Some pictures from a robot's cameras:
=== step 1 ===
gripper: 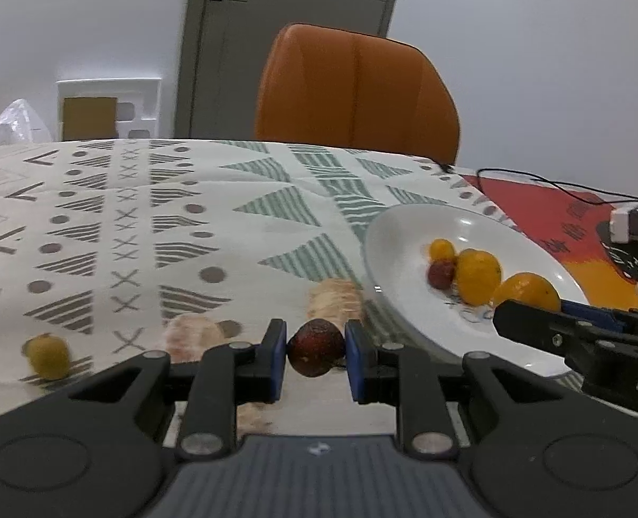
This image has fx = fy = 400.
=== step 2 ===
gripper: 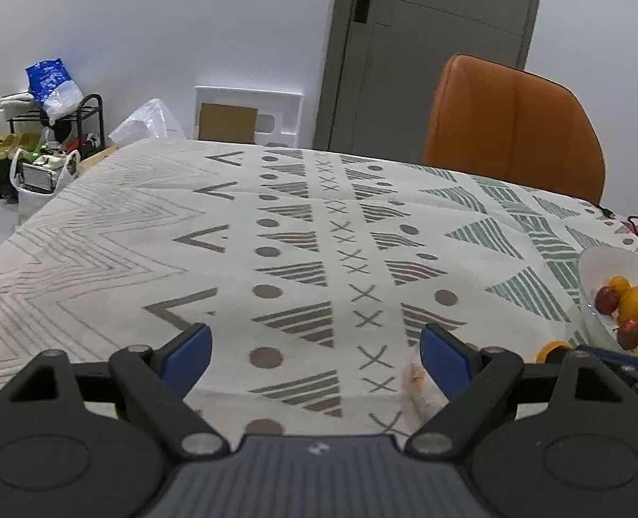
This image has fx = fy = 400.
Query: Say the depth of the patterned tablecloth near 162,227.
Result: 11.8 inches
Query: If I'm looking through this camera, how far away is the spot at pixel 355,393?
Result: 8.0 inches
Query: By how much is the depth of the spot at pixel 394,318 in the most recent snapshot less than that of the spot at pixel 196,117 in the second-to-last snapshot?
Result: 51.3 inches
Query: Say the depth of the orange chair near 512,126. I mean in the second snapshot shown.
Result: 28.4 inches
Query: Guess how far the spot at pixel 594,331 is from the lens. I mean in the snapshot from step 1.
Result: 5.1 inches
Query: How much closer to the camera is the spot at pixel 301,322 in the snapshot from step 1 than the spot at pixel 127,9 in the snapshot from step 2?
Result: 39.9 inches
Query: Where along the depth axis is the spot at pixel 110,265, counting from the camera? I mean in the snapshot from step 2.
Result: 9.8 inches
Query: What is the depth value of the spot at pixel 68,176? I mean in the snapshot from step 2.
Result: 51.5 inches
